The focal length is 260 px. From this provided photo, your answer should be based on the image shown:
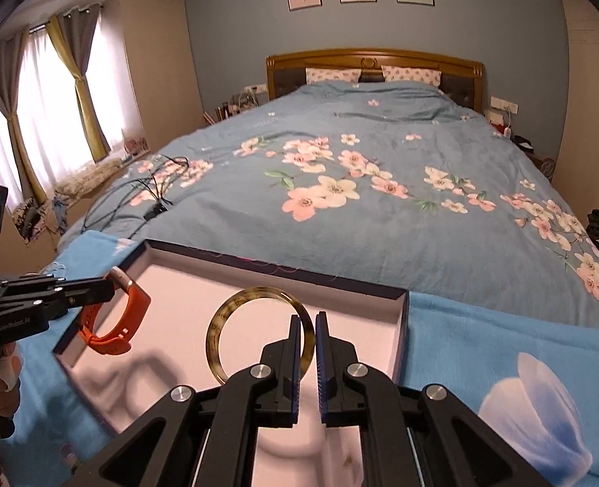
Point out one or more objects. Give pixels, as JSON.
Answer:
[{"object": "mottled bangle", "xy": [219, 323]}]

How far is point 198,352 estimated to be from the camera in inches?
7.32

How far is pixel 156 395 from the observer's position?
0.509 ft

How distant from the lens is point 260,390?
67mm

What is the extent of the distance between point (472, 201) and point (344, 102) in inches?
39.12

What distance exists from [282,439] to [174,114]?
2812 mm

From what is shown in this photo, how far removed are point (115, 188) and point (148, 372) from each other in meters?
0.924

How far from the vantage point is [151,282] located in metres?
0.259

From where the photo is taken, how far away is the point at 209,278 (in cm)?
25.1

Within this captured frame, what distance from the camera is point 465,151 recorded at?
0.731 metres

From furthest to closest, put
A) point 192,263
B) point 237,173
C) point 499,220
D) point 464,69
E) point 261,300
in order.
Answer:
point 464,69 → point 237,173 → point 499,220 → point 192,263 → point 261,300

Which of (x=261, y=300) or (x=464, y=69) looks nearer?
(x=261, y=300)

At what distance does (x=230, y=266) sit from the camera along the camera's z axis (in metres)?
0.237

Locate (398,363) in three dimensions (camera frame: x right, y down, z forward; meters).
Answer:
(0.062, 0.075, 0.139)

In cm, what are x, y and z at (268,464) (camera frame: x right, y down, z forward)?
(-2.1, 13.9, 11.5)

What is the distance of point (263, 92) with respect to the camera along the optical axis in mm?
2129

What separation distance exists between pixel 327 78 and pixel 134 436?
207.2 centimetres

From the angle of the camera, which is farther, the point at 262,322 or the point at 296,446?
the point at 262,322
